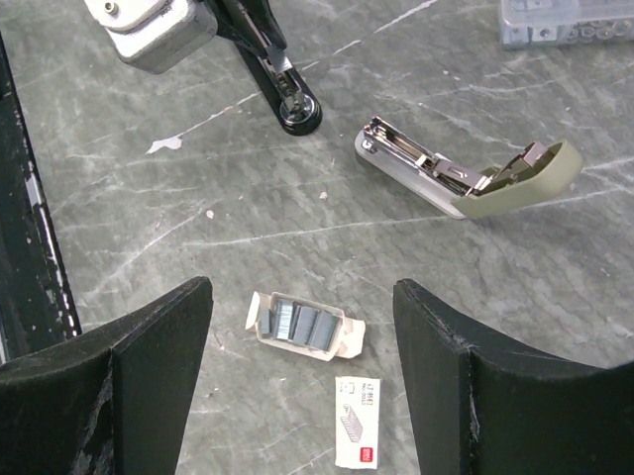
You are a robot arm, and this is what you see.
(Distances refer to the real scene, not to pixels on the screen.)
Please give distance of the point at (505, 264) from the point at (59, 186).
383mm
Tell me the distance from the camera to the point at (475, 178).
283mm
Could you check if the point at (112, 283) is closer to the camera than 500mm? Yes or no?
yes
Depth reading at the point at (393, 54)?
367mm
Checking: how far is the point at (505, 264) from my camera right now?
304mm
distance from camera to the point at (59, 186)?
388mm
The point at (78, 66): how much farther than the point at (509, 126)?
93mm
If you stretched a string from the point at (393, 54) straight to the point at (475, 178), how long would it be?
150mm
